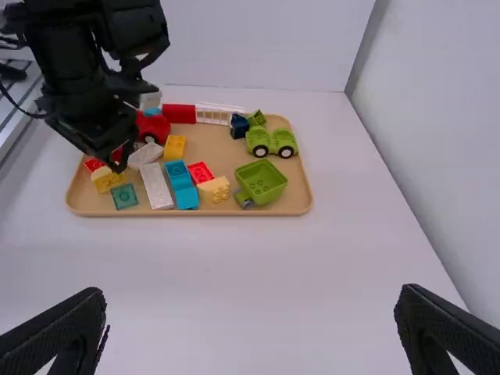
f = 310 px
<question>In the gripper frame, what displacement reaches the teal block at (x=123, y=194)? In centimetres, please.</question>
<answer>left by 19.6 centimetres / down by 13.5 centimetres / forward by 34.4 centimetres</answer>
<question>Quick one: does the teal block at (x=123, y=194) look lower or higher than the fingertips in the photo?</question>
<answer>higher</answer>
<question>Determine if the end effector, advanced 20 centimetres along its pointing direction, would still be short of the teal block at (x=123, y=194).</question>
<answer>yes</answer>
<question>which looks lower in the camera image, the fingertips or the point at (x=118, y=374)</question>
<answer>the point at (x=118, y=374)</answer>
